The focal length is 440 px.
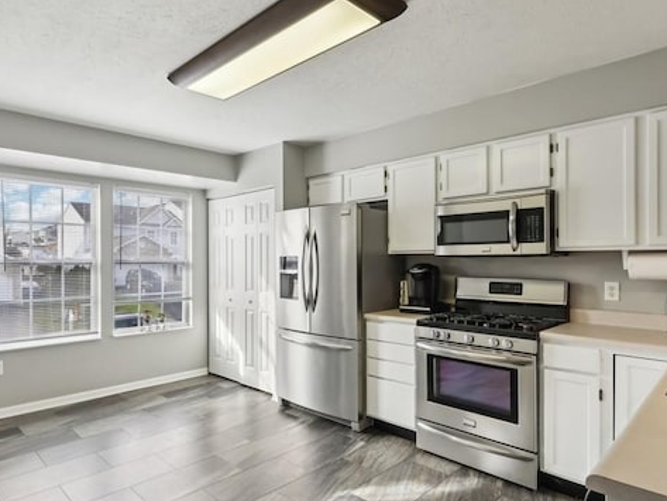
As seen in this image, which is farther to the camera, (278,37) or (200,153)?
(200,153)

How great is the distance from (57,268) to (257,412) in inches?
94.4

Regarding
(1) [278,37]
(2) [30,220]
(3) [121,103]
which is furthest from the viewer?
(2) [30,220]

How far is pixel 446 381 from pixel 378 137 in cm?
214

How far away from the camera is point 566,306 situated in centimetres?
319

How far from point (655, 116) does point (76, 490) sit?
4060 millimetres

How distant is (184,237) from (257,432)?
2591mm

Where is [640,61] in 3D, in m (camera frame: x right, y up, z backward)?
(1.77, 1.09, -2.80)

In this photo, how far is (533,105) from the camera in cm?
317

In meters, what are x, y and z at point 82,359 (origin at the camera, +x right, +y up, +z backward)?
(-2.50, -1.08, -4.09)

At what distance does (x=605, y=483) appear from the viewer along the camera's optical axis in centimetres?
100

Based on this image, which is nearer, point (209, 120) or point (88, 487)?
point (88, 487)

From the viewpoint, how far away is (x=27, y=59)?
2441 millimetres

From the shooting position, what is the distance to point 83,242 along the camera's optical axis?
4233 millimetres

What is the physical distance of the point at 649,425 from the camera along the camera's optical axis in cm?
132

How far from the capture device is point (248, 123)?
3.75 metres

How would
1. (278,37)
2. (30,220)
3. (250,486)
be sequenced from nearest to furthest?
(278,37) < (250,486) < (30,220)

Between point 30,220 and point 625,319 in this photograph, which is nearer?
point 625,319

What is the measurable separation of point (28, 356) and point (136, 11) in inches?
130

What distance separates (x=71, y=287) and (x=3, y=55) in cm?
242

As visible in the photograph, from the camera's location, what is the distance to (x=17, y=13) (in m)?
1.98

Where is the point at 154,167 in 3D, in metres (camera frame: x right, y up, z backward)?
(-1.76, 0.81, -4.16)

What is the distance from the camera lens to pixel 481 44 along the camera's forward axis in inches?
101
